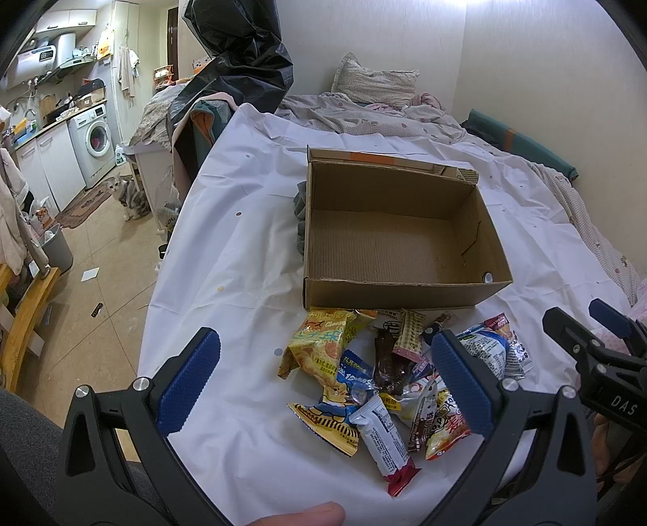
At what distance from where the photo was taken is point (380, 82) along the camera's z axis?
1.317m

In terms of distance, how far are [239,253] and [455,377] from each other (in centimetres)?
36.5

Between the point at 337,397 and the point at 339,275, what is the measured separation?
0.189 meters

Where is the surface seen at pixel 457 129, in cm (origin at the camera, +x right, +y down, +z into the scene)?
(71.3, -70.3, 107.8)

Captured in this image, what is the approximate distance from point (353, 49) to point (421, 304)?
1736 millimetres

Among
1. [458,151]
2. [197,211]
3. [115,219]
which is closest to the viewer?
[197,211]

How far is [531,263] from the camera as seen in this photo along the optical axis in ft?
1.321

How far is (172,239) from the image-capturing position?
1.221 ft

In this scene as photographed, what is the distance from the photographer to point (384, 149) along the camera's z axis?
2.718 ft

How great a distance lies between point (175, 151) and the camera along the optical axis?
500 millimetres

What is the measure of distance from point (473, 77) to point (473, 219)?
1.768 metres

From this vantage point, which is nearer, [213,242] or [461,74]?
[213,242]

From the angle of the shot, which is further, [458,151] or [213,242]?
[458,151]

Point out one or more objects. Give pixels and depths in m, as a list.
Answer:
- tabby cat (132, 196): 1.140 m
- white plastic sheet (242, 242): 0.403 m

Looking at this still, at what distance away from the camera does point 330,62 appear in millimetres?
1281

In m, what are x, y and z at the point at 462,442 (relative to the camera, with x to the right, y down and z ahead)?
(0.154, 0.206, 0.190)

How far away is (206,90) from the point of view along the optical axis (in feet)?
1.653

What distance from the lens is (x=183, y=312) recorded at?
12.02 inches
